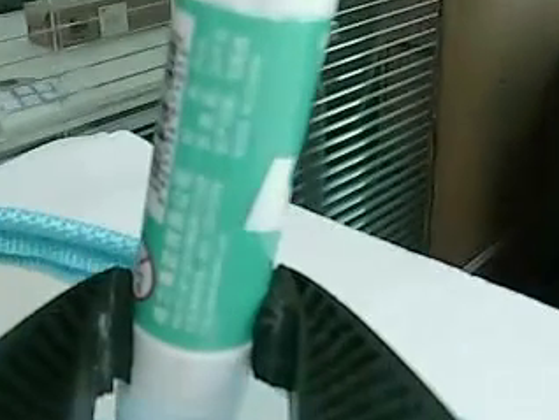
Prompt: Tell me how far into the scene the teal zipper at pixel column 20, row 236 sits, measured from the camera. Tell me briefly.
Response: Looks like 18.2cm.

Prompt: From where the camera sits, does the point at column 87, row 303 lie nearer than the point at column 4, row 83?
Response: Yep

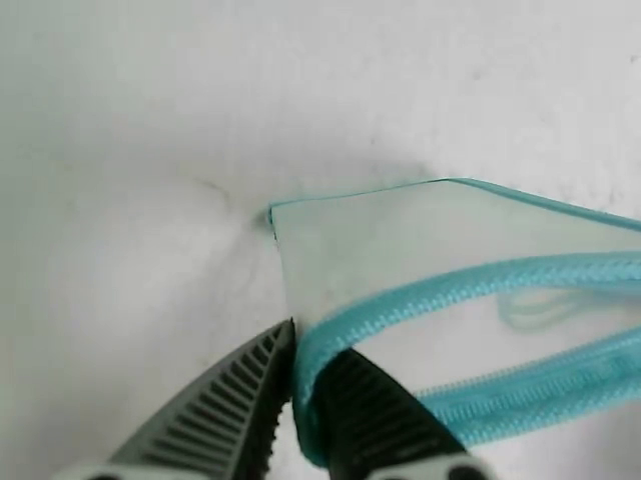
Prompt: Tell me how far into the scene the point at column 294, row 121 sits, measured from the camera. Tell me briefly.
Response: Looks like 30.0cm.

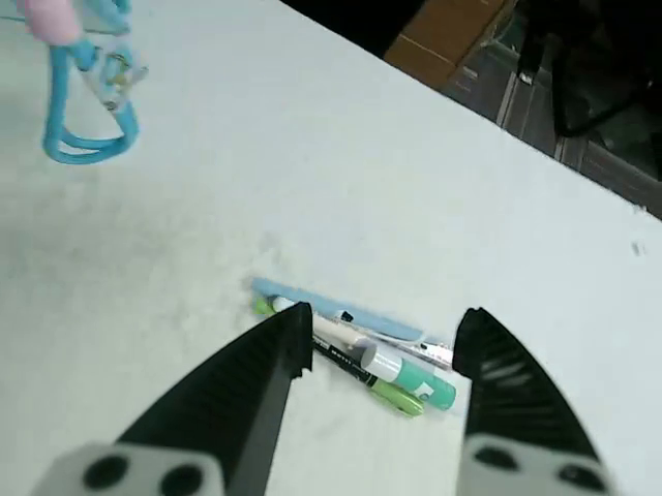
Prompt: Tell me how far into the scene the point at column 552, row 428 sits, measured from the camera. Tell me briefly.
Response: Looks like 8.3cm.

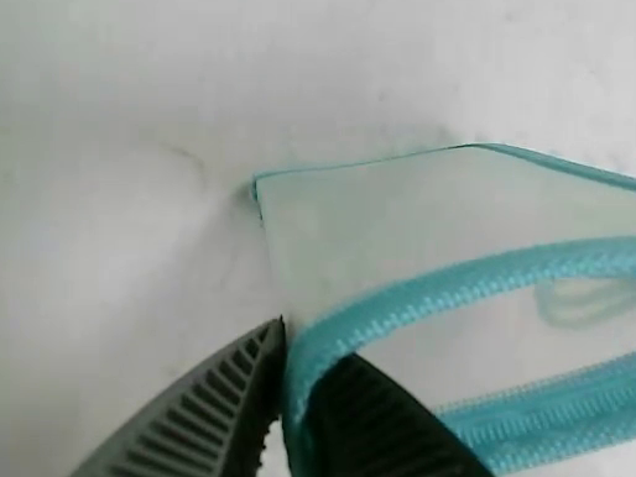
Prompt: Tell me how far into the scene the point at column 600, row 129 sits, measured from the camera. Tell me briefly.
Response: Looks like 29.8cm.

